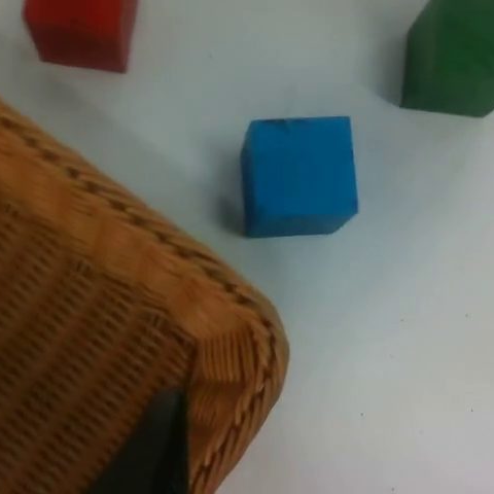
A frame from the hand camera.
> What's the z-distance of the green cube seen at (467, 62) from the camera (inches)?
12.4 inches
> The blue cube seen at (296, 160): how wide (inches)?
2.3 inches
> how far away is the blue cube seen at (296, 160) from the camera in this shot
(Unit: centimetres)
30.3 centimetres
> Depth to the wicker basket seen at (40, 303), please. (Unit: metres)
0.326 metres
